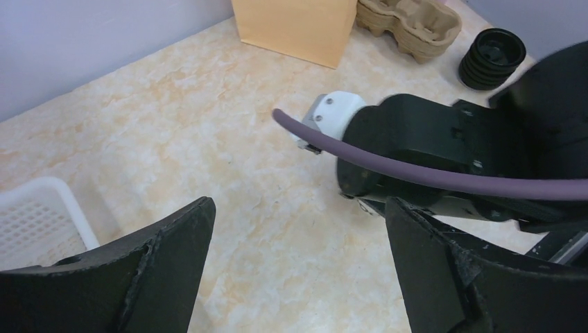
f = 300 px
What's the distance to the spot at pixel [64, 89] from the camera position? (Unit: mm) Number only.
577
What's the distance to the spot at pixel [160, 15] from the camera position? (Unit: mm) Number only.
574
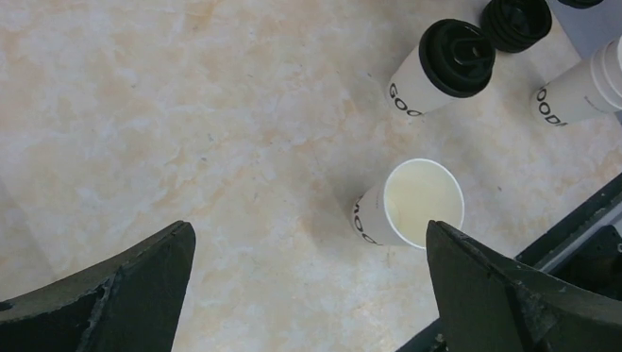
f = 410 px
What's the distance to the spot at pixel [109, 236] from the camera position? (Unit: mm) Number only.
400
What's the distance to the spot at pixel [405, 313] from the camera position? (Unit: mm) Number only.
476
